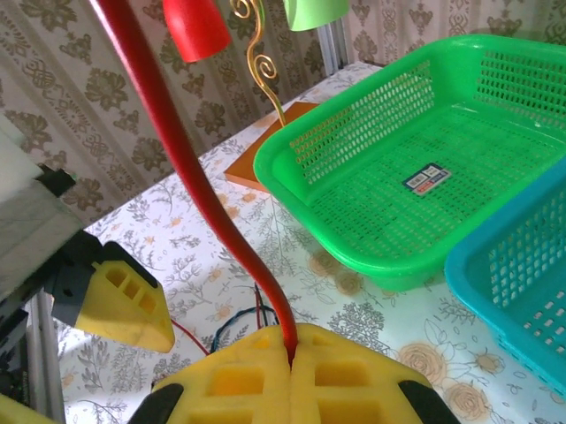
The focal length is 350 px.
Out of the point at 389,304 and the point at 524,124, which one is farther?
the point at 524,124

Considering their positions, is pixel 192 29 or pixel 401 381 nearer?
pixel 401 381

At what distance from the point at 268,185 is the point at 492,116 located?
345mm

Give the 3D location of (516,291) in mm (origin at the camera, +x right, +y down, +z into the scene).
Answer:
(201, 69, 298)

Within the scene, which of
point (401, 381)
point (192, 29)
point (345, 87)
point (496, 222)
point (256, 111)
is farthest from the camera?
point (256, 111)

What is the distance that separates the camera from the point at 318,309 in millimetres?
365

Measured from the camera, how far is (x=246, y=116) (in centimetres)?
74.9

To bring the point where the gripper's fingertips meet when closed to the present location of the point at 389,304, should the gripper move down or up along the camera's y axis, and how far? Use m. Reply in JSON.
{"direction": "down", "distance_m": 0.057}

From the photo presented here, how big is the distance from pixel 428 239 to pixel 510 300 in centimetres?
10.2

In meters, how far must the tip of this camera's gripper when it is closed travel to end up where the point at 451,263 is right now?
0.192

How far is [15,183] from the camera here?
11.4 cm

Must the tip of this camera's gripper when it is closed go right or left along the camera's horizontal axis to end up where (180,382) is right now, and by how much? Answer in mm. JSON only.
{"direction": "left", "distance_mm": 21}

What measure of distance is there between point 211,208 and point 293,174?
1.280 ft

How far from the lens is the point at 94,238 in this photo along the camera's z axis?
0.191 meters

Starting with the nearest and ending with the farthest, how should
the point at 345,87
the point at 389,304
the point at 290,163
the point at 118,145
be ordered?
the point at 389,304
the point at 290,163
the point at 118,145
the point at 345,87

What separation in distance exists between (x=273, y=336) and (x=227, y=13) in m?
0.679

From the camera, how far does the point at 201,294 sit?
421mm

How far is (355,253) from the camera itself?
0.283 m

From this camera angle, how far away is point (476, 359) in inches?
11.46

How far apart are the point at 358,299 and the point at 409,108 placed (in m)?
0.304

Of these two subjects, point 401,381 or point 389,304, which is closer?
point 401,381

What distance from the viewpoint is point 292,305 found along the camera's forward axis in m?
0.376

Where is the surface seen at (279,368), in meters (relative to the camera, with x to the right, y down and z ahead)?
(-0.001, 0.031, 0.069)

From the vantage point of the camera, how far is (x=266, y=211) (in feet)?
1.611

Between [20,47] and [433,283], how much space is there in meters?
0.632

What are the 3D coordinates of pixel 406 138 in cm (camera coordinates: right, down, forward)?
(17.7, -10.8, 50.6)

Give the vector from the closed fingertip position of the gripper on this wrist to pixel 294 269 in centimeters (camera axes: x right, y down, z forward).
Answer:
(0.9, 3.3, 31.5)
